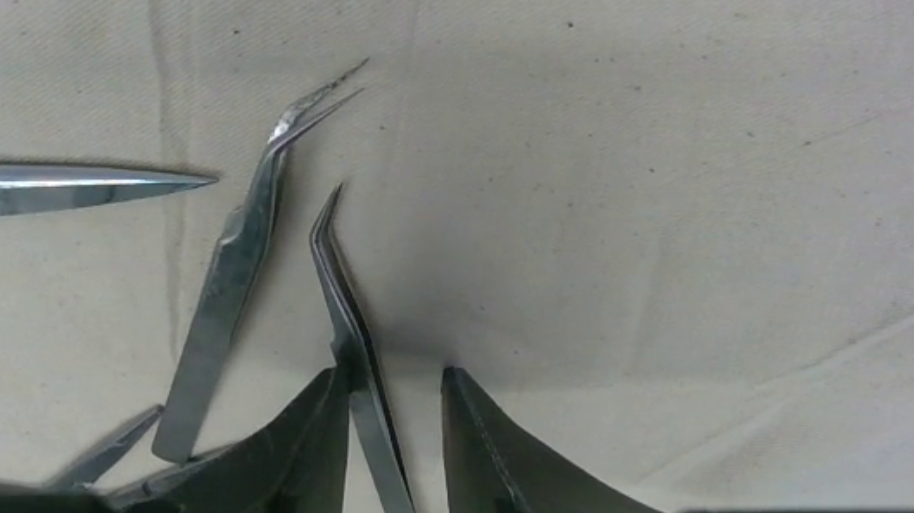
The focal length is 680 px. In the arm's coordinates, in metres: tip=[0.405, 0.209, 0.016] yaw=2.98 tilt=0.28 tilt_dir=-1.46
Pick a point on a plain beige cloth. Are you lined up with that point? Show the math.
Plain beige cloth: at (636, 159)
Spot straight below the gripper: (393, 375)
Offset right in the image ≈ 0.042 m
Offset up in the image ≈ 0.054 m
Image right, in the arm's axes = (cos(yaw), sin(yaw)) = (cos(2.98), sin(2.98)) = (-0.987, 0.161)
Image up, in the arm's axes = (-sin(yaw), cos(yaw)) = (-0.161, -0.987)
Move = offset right × image right + offset up × image up = 0.042 × (-0.987, 0.161) + 0.054 × (-0.161, -0.987) = (-0.050, -0.047) m
Goal = tip + move = (0.405, 0.209) + (-0.050, -0.047) = (0.355, 0.162) m
Distance to move = √((-0.050)² + (-0.047)²) = 0.069 m
Lined up (within 0.02 m)? 0.069 ≥ 0.02, so no
